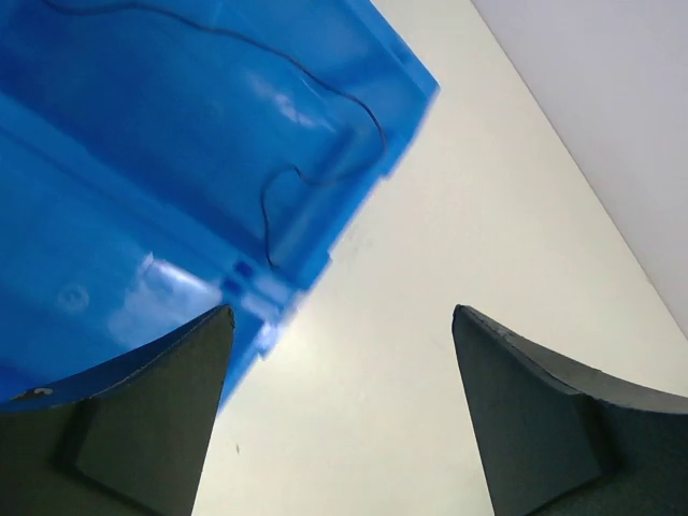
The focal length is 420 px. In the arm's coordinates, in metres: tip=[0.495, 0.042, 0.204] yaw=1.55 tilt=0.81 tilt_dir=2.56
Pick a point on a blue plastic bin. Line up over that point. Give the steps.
Blue plastic bin: pixel (148, 128)
Where the gripper would land: (270, 268)
Gap right in the image ~ -0.042 m
Gap up in the image ~ 0.075 m
Image right, in the arm's axes = (cos(yaw), sin(yaw)) = (cos(1.55), sin(1.55)) = (0.021, 1.000)
Image up, in the arm's axes = (-sin(yaw), cos(yaw)) = (-1.000, 0.021)
Move = gap right * image right + gap up * image up = -0.042 * (0.021, 1.000) + 0.075 * (-1.000, 0.021) = (-0.076, -0.040) m
Target = tip + move = (0.495, 0.042) + (-0.076, -0.040) = (0.419, 0.002) m
Distance to move = sqrt((-0.076)**2 + (-0.040)**2) = 0.086 m
Lined up already (within 0.02 m)? 0.086 >= 0.02, so no
